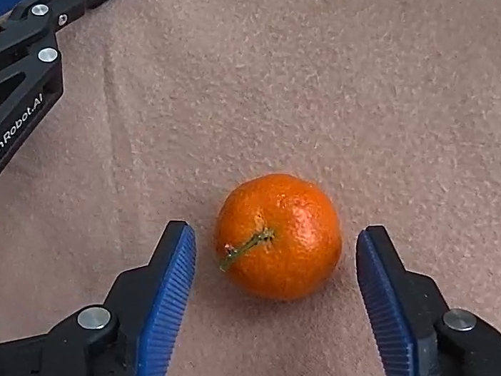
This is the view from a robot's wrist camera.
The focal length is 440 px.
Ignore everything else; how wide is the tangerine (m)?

0.036

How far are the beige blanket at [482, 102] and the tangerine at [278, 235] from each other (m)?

0.085

